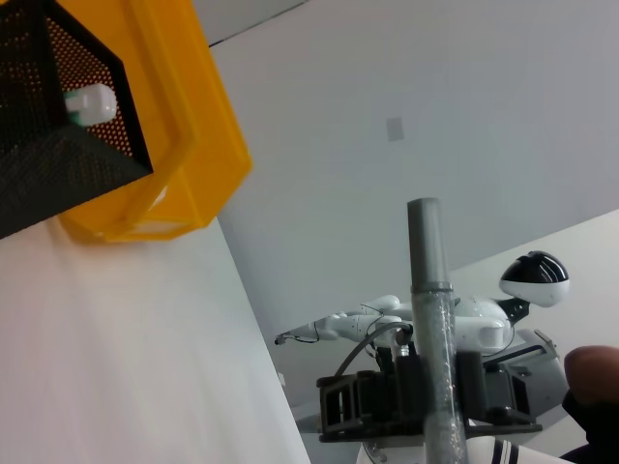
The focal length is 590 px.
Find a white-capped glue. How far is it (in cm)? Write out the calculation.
Position in the image: (91, 103)
Opposite edges: (68, 111), (115, 99)
Apparent span = √((115 − 68)² + (111 − 99)²) = 49 px
Actual span ≈ 2.0 cm
Distance from the camera = focal length × actual span ÷ apparent span = 590 × 2.0 ÷ 49 = 24.1 cm
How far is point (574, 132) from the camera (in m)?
0.75
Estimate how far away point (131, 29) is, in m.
0.39
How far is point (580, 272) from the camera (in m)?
2.37
